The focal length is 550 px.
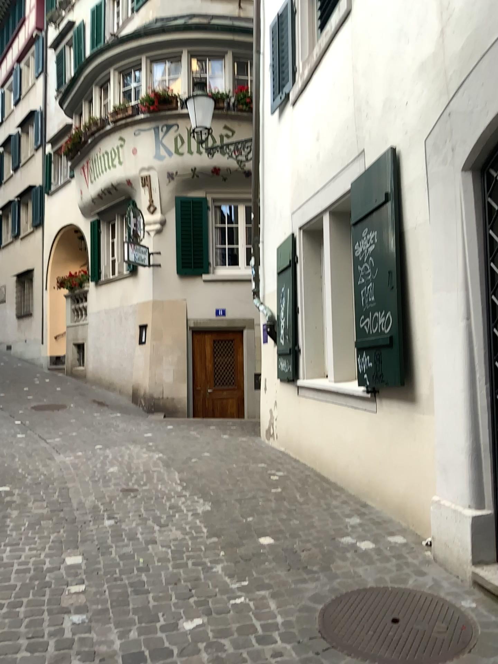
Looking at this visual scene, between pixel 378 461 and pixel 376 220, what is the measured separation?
1.83 meters

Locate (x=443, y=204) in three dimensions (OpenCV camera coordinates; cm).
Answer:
(114, -70, 323)

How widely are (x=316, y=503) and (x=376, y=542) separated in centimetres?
89

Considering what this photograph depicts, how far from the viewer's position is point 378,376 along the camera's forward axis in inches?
162

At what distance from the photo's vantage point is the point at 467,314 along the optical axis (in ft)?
9.89

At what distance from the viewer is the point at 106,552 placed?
11.4 ft

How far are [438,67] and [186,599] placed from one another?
130 inches

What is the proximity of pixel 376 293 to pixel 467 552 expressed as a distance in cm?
188

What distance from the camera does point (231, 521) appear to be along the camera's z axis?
402 centimetres

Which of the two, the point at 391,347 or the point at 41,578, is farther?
the point at 391,347

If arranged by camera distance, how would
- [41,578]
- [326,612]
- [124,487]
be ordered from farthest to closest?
[124,487] → [41,578] → [326,612]

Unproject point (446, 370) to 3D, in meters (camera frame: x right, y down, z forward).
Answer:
(1.13, 0.26, 3.17)

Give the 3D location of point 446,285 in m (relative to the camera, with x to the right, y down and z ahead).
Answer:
(1.14, -0.23, 3.18)

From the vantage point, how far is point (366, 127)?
170 inches

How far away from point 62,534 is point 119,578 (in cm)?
86

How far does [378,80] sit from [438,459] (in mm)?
2717

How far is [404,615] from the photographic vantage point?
2.67 m

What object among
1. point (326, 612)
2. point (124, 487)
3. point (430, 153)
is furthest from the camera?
point (124, 487)

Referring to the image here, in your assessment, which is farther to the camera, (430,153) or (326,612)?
(430,153)

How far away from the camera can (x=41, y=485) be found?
487 centimetres

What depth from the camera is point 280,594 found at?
2934mm

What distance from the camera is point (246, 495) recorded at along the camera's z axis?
4648mm
